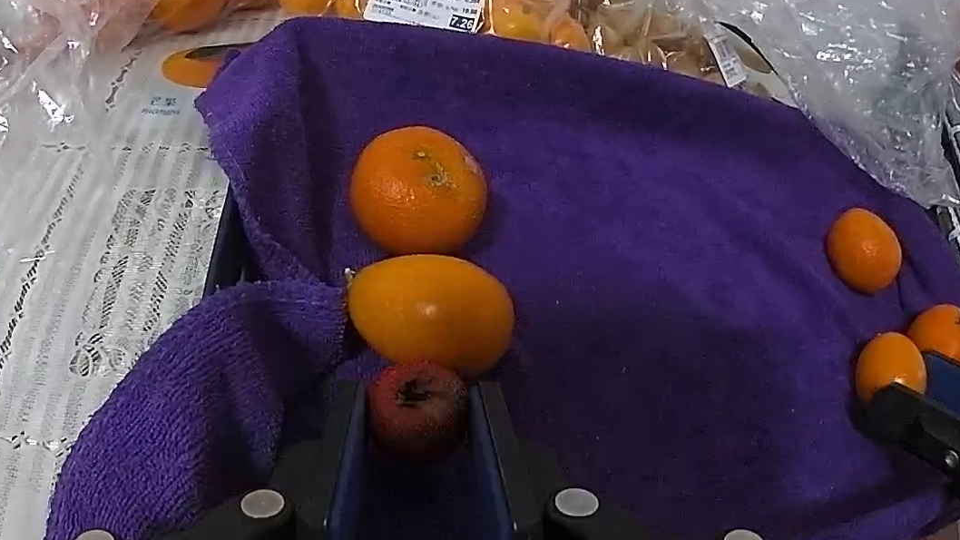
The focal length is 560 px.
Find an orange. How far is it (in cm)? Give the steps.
Location: (416, 188)
Edges: (349, 190), (486, 190)
Span in the image = 486 − 349 = 137 px
Real span ≈ 4.0 cm
Depth = focal length × real span ÷ span in the image = 560 × 4.0 ÷ 137 = 16.4 cm
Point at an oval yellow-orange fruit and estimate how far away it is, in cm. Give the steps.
Location: (442, 311)
Edges: (346, 293), (513, 329)
Span in the image = √((513 − 346)² + (329 − 293)²) = 171 px
Real span ≈ 4.3 cm
Depth = focal length × real span ÷ span in the image = 560 × 4.3 ÷ 171 = 14.1 cm
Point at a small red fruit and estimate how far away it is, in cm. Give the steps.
Location: (416, 401)
Edges: (416, 362), (418, 462)
Span in the image = √((418 − 416)² + (462 − 362)²) = 100 px
Real span ≈ 2.2 cm
Depth = focal length × real span ÷ span in the image = 560 × 2.2 ÷ 100 = 12.3 cm
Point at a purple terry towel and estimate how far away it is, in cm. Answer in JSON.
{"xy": [689, 336], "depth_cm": 17.0}
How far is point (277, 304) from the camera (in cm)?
12.9
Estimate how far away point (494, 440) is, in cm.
9.6
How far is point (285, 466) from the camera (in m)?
0.090
